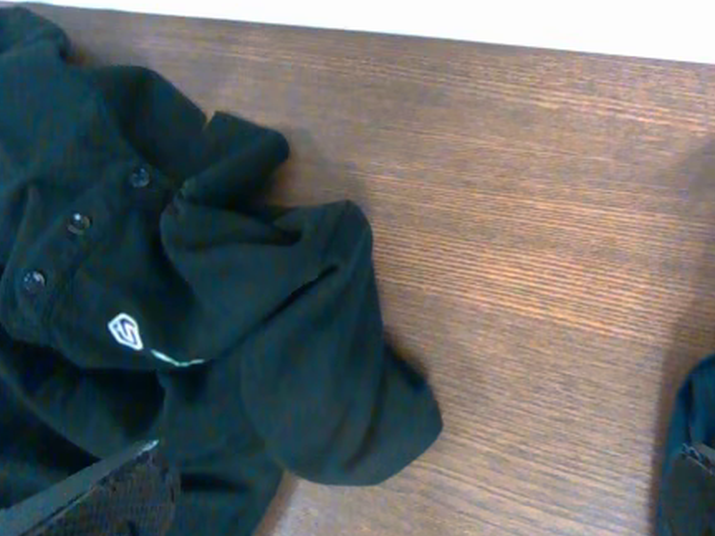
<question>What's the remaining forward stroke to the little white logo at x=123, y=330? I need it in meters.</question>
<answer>0.182 meters.</answer>
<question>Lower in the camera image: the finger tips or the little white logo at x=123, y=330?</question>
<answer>The finger tips are lower in the camera image.</answer>
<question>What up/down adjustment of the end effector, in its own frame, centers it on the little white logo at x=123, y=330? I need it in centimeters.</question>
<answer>Shift 8.0 centimeters down.</answer>
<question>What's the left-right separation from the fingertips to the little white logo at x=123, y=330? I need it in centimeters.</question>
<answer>Estimate: 16.4 centimeters to the left.</answer>
